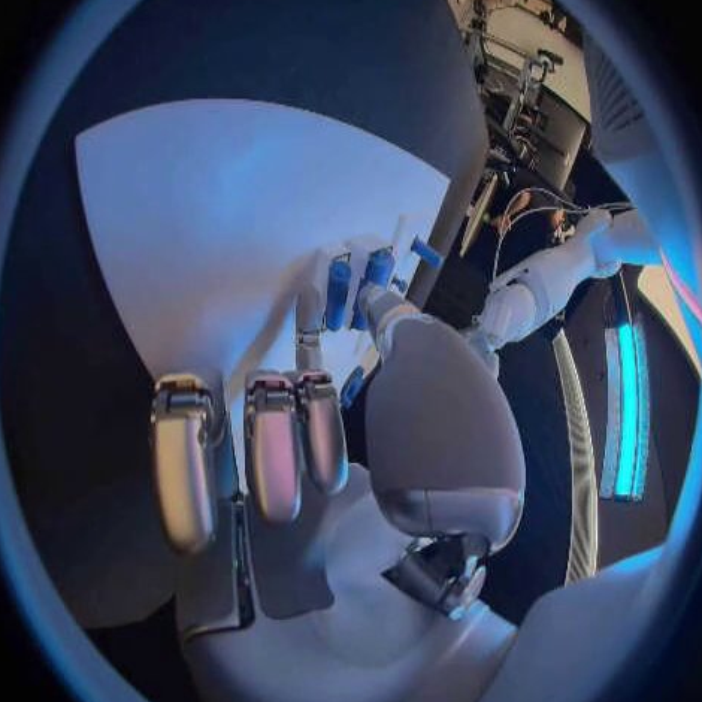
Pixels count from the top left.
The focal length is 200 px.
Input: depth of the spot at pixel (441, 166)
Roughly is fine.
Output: Looking through the camera, the spot at pixel (441, 166) is about 8 in away.
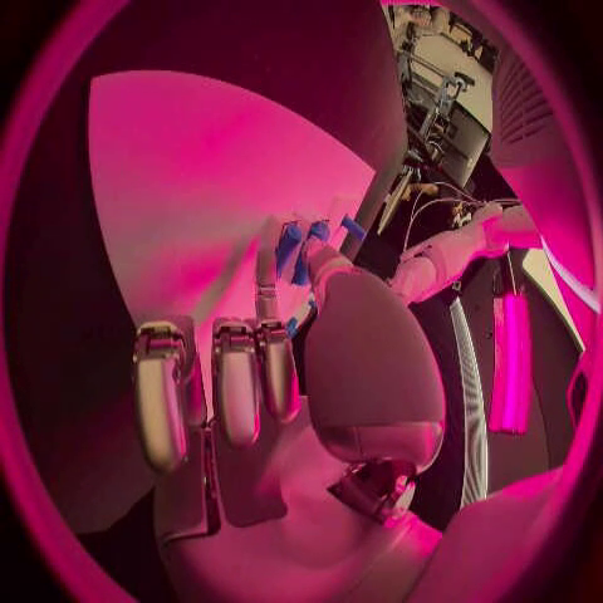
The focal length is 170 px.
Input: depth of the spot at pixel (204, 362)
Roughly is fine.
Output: Looking through the camera, the spot at pixel (204, 362) is about 6 in away.
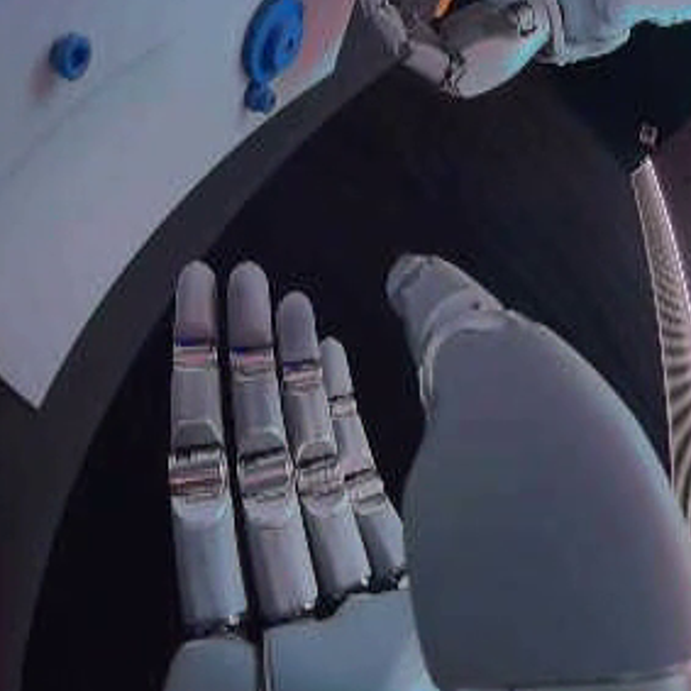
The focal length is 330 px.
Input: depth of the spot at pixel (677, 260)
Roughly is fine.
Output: Looking through the camera, the spot at pixel (677, 260) is about 59 in away.
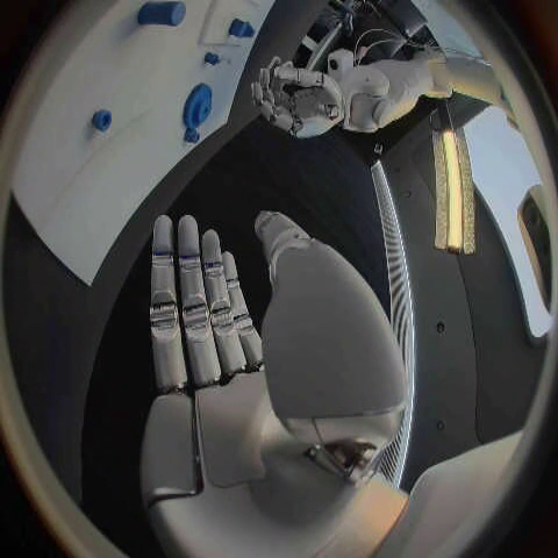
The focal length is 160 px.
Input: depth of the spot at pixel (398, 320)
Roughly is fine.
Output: Looking through the camera, the spot at pixel (398, 320) is about 57 in away.
